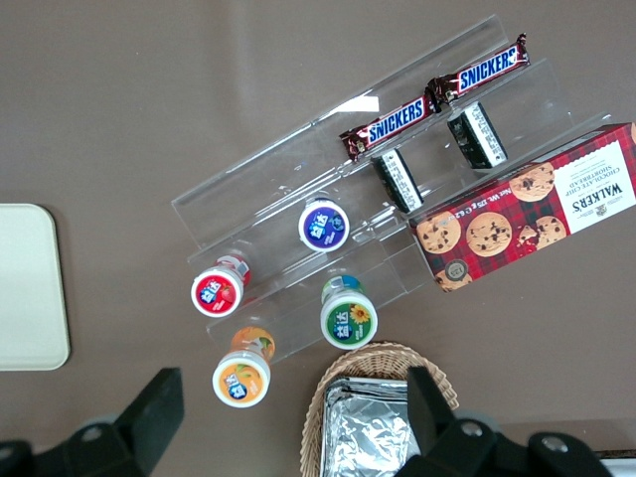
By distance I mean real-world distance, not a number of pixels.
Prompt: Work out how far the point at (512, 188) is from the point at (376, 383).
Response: 33.6 cm

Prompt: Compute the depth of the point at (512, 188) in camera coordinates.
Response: 38.9 cm

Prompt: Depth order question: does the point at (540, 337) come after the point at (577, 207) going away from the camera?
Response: yes

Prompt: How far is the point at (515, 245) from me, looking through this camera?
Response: 40.1 cm

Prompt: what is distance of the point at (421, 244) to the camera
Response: 40.5 cm

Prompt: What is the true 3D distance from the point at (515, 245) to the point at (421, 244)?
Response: 9.3 cm

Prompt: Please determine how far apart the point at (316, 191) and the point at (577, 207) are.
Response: 31.0 cm

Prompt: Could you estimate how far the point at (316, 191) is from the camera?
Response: 55.6 cm

